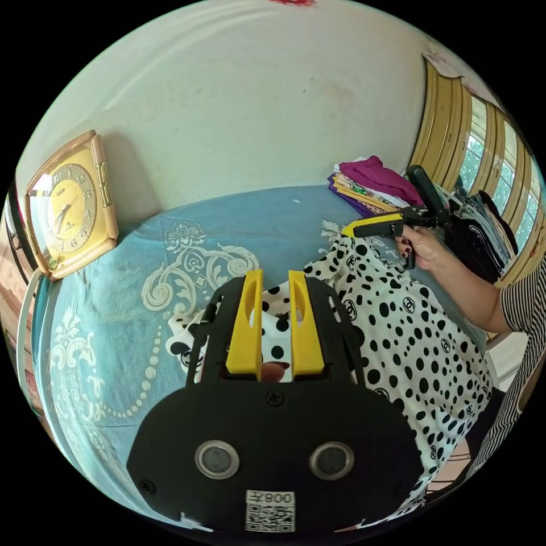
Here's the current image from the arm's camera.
(1) If you stretched a string from the surface at [154, 247] straight to the surface at [333, 348], how long would it be? A rough figure will do. Tell me briefly.
Solution: Somewhere around 43 cm.
(2) If you stretched a string from the surface at [308, 330] straight to the surface at [357, 399], how long would it be? A rough figure will do. Tell me briefly.
Solution: Somewhere around 4 cm.
(3) If you stretched a string from the surface at [367, 363] straight to the surface at [161, 332], how long would it be? A rough figure will do. Tell me briefly.
Solution: Somewhere around 33 cm.
(4) is the surface at [323, 252] nearer to camera compared to the surface at [308, 330]
(yes/no)
Solution: No.
